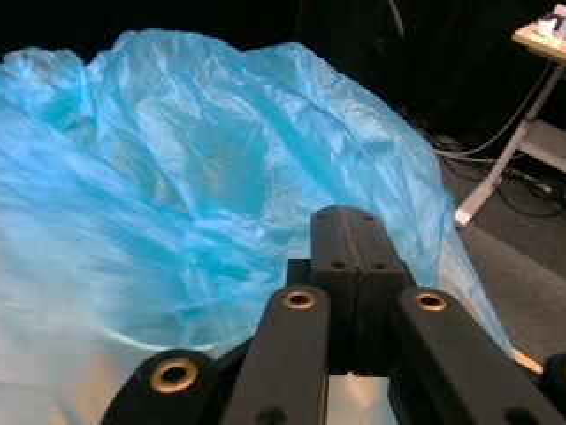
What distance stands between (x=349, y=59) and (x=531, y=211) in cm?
107.2

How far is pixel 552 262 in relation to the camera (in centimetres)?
144.3

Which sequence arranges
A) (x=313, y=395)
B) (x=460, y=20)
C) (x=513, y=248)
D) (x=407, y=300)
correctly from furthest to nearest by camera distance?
(x=460, y=20) → (x=513, y=248) → (x=407, y=300) → (x=313, y=395)

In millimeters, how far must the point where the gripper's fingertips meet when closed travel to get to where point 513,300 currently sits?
1457

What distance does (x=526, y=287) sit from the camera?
1.34 metres

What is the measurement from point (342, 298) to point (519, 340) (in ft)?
4.52

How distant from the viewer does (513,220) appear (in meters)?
1.61

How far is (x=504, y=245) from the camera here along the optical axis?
1.49 metres

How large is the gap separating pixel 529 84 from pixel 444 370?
1.99m

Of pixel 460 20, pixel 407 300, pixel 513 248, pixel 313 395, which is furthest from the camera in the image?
pixel 460 20

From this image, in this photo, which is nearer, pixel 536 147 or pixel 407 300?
pixel 407 300

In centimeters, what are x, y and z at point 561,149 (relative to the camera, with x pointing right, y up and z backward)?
(113.6, 25.6, -148.2)

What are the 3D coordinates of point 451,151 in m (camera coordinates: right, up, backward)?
(0.877, 0.316, -1.933)

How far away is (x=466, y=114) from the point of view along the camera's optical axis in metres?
1.89

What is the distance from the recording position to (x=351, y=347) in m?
0.08

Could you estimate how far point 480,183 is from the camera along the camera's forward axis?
69.96 inches

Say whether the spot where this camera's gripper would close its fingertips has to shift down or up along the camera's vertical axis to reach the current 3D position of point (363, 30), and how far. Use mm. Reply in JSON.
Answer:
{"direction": "up", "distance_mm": 669}

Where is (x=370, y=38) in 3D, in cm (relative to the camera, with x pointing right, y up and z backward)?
(32.6, 64.6, -140.1)

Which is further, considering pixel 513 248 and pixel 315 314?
pixel 513 248

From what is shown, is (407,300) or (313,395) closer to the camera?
(313,395)

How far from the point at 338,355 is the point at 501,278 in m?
1.52

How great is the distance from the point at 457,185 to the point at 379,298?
1.86m

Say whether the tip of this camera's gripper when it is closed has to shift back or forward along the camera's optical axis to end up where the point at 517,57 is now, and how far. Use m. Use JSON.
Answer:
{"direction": "forward", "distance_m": 1.514}

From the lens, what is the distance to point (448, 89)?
1887 mm

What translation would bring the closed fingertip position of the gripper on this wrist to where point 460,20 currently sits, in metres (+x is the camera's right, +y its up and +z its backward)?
(0.820, 0.910, -1.631)

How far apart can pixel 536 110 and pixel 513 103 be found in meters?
0.26

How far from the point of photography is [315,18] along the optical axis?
1351 mm
